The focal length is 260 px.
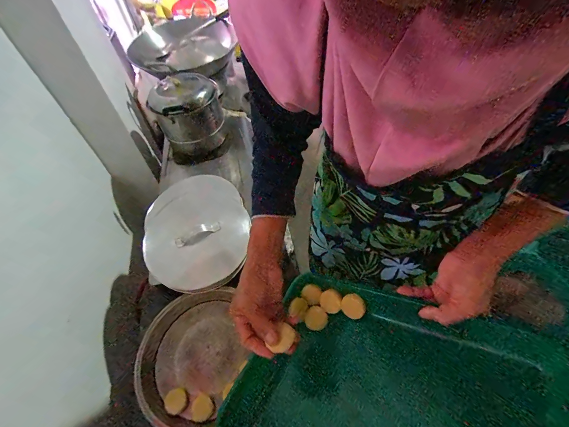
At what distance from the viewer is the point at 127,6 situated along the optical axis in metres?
1.891

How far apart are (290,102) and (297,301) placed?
35.0 cm

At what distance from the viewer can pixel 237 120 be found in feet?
3.737

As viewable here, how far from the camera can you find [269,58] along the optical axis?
9.25 inches

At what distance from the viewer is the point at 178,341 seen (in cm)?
56.3

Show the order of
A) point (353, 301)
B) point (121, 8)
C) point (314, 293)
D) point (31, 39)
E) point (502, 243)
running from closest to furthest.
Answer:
point (502, 243) < point (353, 301) < point (314, 293) < point (31, 39) < point (121, 8)

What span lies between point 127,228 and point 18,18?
0.768 meters

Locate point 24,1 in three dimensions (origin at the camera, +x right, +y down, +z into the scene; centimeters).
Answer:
(-50.6, -41.3, 51.6)

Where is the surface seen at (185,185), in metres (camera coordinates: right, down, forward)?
(-0.276, -0.076, 0.736)

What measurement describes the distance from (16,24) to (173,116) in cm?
34.0

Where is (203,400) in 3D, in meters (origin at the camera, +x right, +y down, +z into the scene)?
(-0.154, 0.357, 0.505)

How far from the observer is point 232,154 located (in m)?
0.947

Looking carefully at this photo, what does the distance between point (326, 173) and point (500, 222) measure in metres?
0.290

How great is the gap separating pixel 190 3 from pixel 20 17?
1.885m

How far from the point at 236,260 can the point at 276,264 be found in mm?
246

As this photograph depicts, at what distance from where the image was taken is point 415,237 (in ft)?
1.621

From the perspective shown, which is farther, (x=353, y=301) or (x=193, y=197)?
(x=193, y=197)

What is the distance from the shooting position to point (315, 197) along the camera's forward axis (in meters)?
0.633

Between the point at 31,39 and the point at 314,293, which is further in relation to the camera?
the point at 31,39

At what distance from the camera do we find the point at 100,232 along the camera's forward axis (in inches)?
43.30

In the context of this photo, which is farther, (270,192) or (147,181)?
(147,181)

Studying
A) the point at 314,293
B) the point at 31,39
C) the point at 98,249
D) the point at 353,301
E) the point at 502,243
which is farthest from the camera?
the point at 98,249

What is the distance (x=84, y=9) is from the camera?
3.217ft
